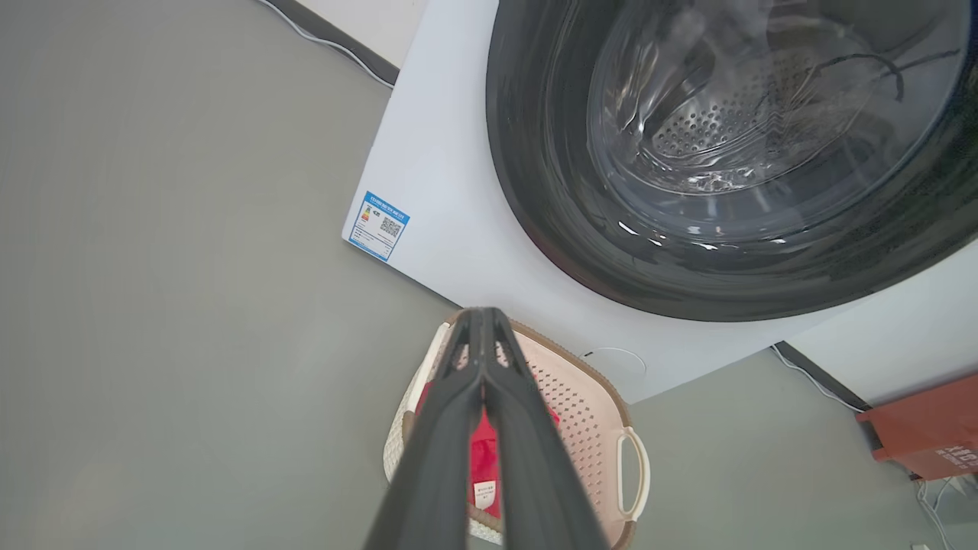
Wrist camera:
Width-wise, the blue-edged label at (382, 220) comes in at 77 mm.
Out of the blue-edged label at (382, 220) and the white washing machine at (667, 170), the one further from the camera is the blue-edged label.
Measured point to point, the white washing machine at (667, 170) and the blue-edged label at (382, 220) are 425 mm apart.
